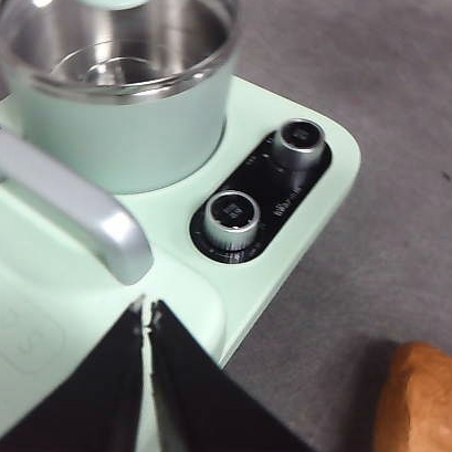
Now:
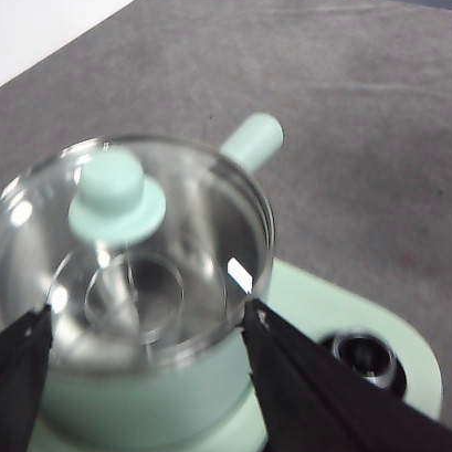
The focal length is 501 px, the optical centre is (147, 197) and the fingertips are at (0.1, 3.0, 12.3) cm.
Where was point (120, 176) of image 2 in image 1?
out of view
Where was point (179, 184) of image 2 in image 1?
out of view
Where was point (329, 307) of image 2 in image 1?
[280, 112]
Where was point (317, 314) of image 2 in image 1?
[268, 117]
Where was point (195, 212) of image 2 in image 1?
[179, 25]
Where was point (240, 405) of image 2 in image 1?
[202, 166]
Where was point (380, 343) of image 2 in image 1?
[315, 127]
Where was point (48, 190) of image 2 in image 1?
out of view
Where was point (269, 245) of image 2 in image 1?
[232, 33]
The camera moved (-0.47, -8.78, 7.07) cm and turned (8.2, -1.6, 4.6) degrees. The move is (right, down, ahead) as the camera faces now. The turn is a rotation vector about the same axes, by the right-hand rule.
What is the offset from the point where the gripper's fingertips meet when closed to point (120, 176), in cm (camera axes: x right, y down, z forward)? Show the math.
In image 1: out of view, so can't triangulate
Estimated depth ~ 23.5 cm
Right of the camera = (x - centre x) * depth / focal length = (120 - 147) * 23.5 / 501 = -1.3 cm
Down from the camera = (y - centre y) * depth / focal length = (176 - 197) * 23.5 / 501 = -1.0 cm
From the fingertips = (right, down, depth) - fingertips = (-1.3, -1.0, 23.5) - (0.1, 3.0, 12.3) = (-1.4, -4.0, 11.2) cm
If I closed now, would that point be between the fingertips? no
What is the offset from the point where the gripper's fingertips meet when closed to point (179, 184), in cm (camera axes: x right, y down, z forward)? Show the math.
In image 1: out of view, so can't triangulate
Estimated depth ~ 32.3 cm
Right of the camera = (x - centre x) * depth / focal length = (179 - 147) * 32.3 / 501 = 2.1 cm
Down from the camera = (y - centre y) * depth / focal length = (184 - 197) * 32.3 / 501 = -0.8 cm
From the fingertips = (right, down, depth) - fingertips = (2.1, -0.8, 32.3) - (0.1, 3.0, 12.3) = (2.0, -3.8, 20.0) cm
If I closed now, would that point be between the fingertips? no
